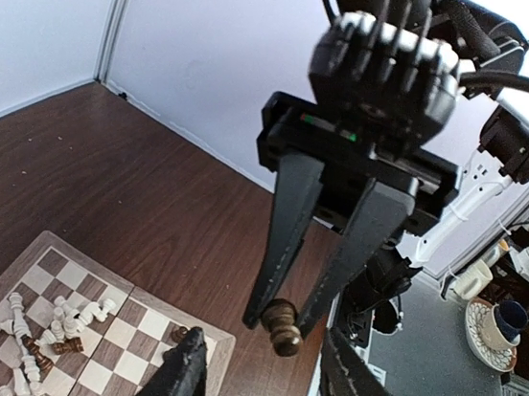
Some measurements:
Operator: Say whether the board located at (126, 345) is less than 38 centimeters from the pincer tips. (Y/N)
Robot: Y.
